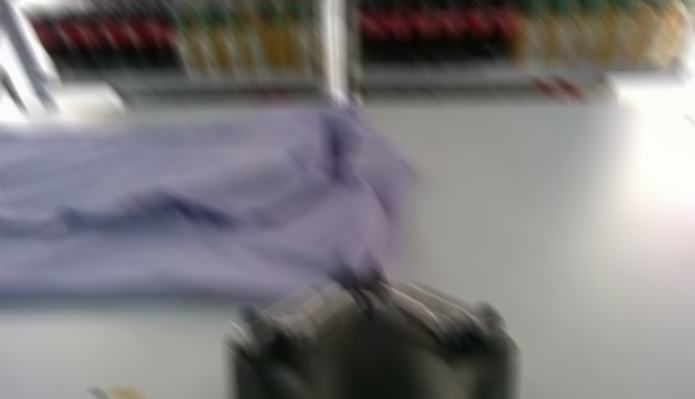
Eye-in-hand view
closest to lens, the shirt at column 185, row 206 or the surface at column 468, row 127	The shirt at column 185, row 206.
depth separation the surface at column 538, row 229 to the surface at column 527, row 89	0.913 metres.
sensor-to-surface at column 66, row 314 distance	0.234 metres.
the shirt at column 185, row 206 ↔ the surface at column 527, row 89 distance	1.222 metres.
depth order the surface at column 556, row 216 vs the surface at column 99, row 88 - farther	The surface at column 99, row 88.
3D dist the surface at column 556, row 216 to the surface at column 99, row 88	1.321 metres.
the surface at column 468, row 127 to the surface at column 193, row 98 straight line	1.166 metres.
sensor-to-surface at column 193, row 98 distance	1.325 metres.
